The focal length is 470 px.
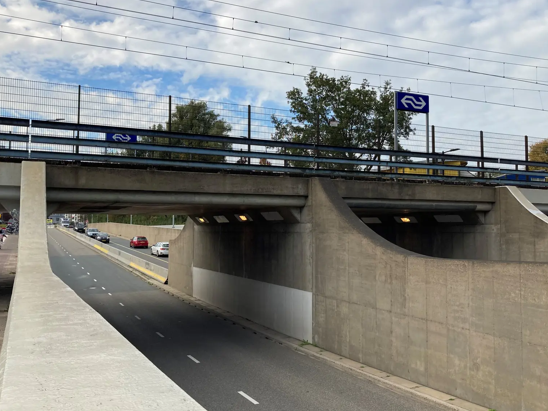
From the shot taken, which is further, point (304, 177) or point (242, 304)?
point (242, 304)

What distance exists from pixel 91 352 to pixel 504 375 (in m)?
8.72

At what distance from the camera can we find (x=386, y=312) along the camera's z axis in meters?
12.6

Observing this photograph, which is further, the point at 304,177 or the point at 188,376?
the point at 304,177

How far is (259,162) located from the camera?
18.1m

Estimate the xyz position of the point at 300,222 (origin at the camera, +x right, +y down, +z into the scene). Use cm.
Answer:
(96, 61, 1685)

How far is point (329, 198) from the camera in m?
15.5

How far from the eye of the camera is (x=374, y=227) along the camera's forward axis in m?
23.3

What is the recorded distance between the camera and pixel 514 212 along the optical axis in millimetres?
17879

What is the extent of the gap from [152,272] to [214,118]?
23.2 m

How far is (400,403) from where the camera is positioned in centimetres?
1043

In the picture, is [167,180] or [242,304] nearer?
[167,180]

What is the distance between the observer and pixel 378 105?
33869mm

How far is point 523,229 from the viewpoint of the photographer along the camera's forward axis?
1734 centimetres

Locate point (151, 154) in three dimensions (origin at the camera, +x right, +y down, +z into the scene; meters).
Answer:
(-4.66, -1.96, 17.99)

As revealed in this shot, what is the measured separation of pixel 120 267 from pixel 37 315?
40.3 m

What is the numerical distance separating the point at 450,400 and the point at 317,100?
2619 cm

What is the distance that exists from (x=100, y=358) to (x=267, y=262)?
15.7 m

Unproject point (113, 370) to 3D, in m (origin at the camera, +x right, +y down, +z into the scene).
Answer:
(-1.12, 1.15, 3.32)

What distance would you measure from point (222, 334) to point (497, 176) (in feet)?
46.4

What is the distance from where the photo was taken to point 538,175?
64.9 feet

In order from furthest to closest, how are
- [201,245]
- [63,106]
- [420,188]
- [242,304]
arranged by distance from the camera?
[201,245], [242,304], [420,188], [63,106]

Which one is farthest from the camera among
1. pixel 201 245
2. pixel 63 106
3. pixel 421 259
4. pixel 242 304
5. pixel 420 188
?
pixel 201 245
